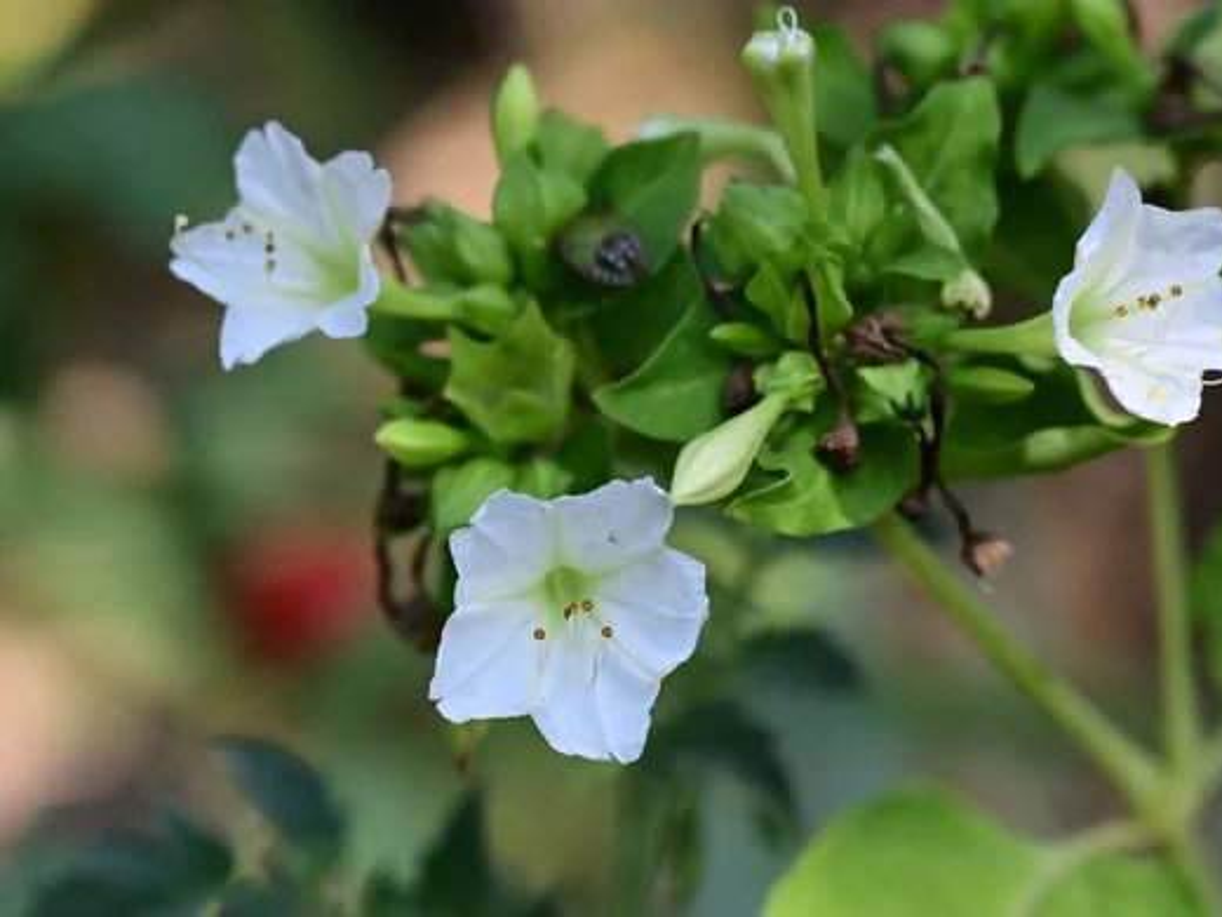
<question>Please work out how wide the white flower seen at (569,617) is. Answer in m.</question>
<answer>roughly 0.027 m</answer>
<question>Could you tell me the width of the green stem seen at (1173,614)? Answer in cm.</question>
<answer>roughly 0.3 cm</answer>
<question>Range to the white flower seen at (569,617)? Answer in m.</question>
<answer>roughly 0.256 m</answer>
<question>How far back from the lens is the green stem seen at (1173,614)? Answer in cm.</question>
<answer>roughly 31.6 cm</answer>
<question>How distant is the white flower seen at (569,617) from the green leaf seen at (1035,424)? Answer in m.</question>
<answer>roughly 0.051 m</answer>
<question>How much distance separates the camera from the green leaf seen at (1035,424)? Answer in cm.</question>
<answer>roughly 26.3 cm</answer>
